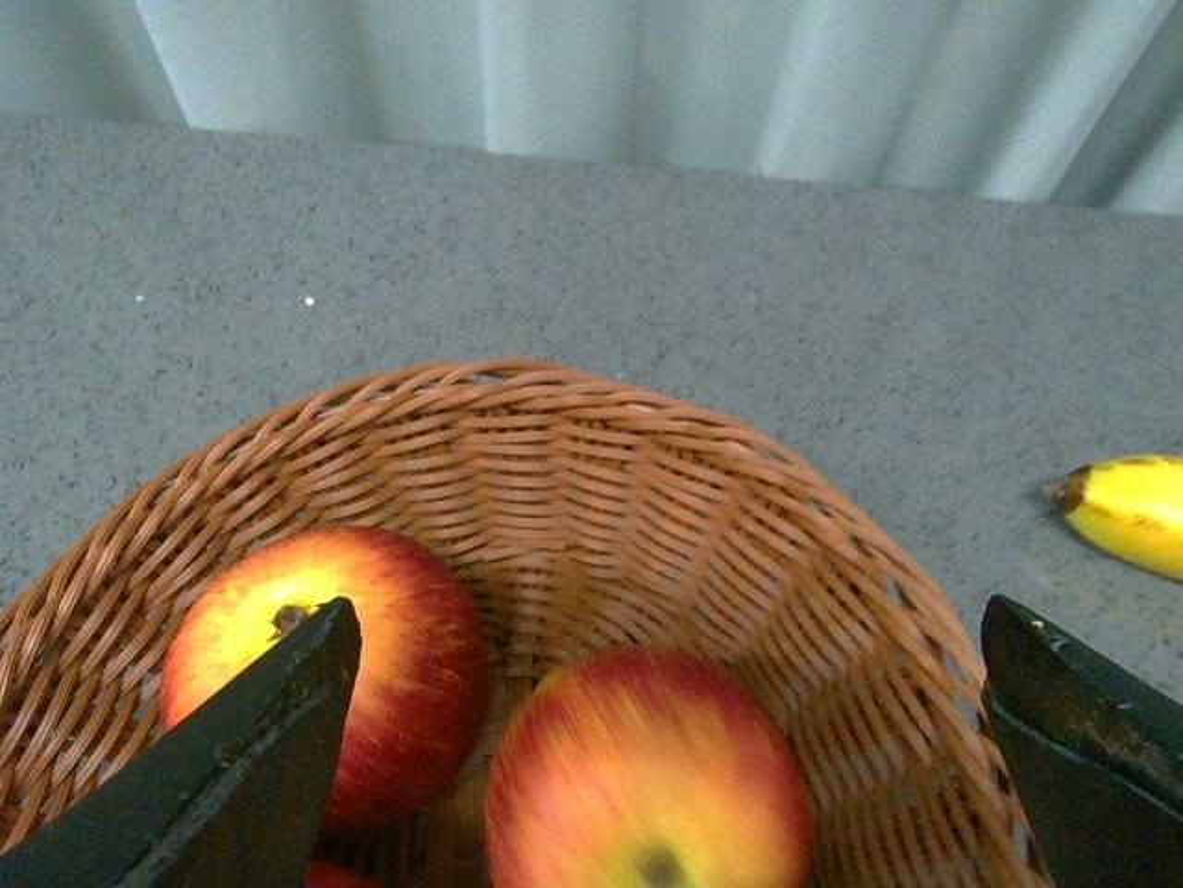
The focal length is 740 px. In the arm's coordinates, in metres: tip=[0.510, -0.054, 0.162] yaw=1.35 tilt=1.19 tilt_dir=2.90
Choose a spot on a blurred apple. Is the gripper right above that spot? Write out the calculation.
Blurred apple: pixel (646, 776)
Going straight down, the gripper lands at: (621, 729)
Gap right in the image ≈ 0.004 m
Gap up in the image ≈ -0.009 m
Image right, in the arm's axes = (cos(yaw), sin(yaw)) = (cos(1.35), sin(1.35)) = (0.219, 0.976)
Image up, in the arm's axes = (-sin(yaw), cos(yaw)) = (-0.976, 0.219)
Move = gap right × image right + gap up × image up = 0.004 × (0.219, 0.976) + (-0.009) × (-0.976, 0.219) = (0.010, 0.002) m
Goal = tip + move = (0.510, -0.054) + (0.010, 0.002) = (0.520, -0.052) m
Distance to move = √(0.010² + 0.002²) = 0.010 m
Lined up (within 0.02 m)? 0.010 < 0.02, so yes
